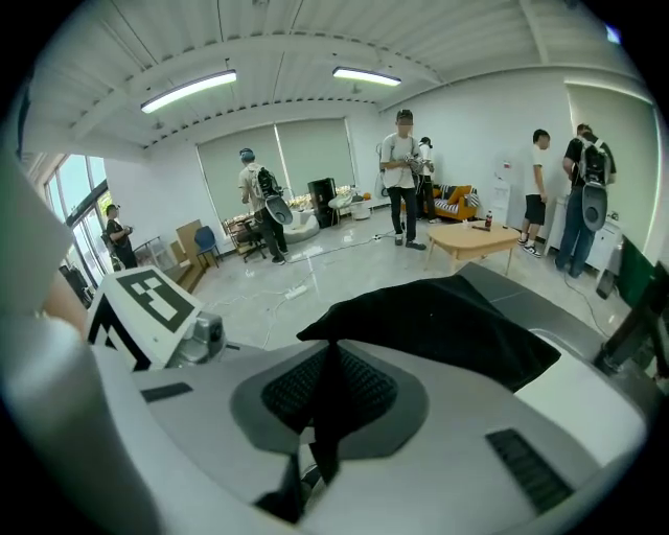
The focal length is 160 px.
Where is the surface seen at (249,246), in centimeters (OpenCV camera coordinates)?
(-175.1, -34.9, 300.3)

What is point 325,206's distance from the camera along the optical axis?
3481 millimetres

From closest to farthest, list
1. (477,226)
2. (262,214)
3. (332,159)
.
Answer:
(477,226)
(262,214)
(332,159)

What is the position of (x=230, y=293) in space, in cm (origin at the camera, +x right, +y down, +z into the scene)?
(-142.2, 41.4, 191.0)

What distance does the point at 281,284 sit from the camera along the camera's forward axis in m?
1.873

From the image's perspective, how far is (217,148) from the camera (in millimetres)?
2459

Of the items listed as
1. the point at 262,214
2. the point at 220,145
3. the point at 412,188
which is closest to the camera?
the point at 412,188

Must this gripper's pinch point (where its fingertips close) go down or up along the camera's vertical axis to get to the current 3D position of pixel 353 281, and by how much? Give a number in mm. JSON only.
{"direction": "down", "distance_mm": 146}

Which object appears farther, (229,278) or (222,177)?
(222,177)

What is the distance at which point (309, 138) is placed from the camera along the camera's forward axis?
3.146 meters

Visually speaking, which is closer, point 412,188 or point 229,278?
point 412,188

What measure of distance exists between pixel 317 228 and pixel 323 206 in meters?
0.565

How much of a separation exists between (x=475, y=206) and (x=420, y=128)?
2118 mm

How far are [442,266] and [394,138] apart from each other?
5.242 feet

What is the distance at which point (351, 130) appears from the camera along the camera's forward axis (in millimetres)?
3275

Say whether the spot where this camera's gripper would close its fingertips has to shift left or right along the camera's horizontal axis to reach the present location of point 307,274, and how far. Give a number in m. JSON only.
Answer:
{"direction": "left", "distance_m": 0.326}

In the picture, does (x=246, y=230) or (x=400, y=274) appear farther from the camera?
(x=246, y=230)

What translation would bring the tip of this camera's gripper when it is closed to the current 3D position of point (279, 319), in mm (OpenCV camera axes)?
(-503, 473, 1271)

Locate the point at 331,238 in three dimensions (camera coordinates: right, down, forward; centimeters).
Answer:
(-4.3, -44.9, 287.5)

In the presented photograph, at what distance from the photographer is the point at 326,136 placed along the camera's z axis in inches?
128.02

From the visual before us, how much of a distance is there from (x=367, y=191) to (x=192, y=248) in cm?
455.5

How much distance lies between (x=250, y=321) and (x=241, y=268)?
4.747ft

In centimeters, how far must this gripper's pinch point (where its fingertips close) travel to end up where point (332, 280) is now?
165.1

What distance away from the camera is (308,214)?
3.537m

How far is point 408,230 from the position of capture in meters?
1.991

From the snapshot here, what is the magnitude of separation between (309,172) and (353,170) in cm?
119.9

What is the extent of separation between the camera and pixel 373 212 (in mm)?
3968
